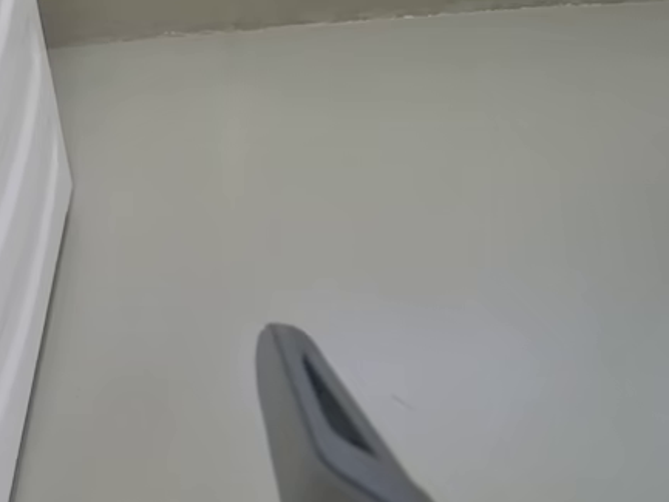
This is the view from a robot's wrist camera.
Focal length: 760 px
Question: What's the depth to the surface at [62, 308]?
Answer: 65.8 cm

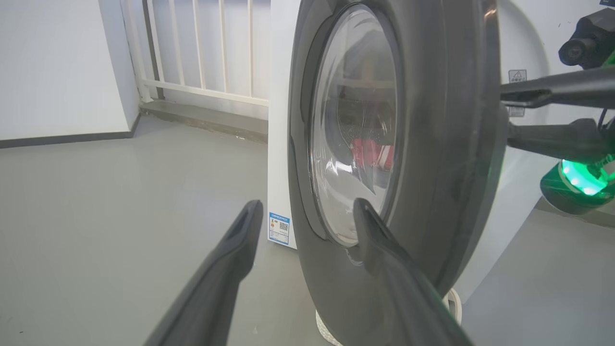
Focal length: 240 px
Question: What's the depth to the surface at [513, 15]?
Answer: 34.8 cm

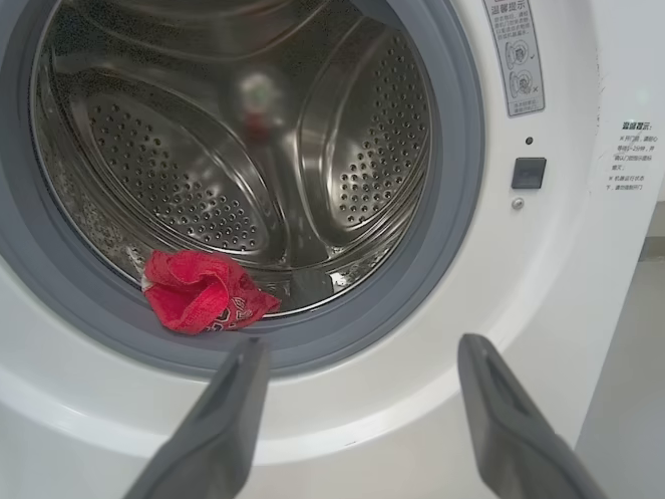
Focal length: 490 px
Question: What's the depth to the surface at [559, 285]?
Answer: 36.0 cm

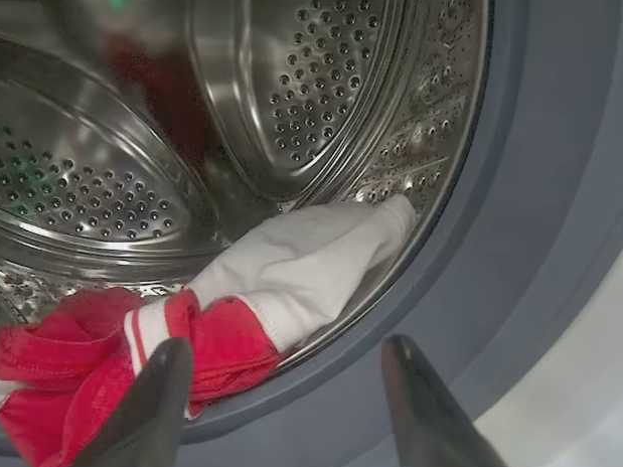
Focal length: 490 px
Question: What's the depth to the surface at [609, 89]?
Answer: 12.3 cm

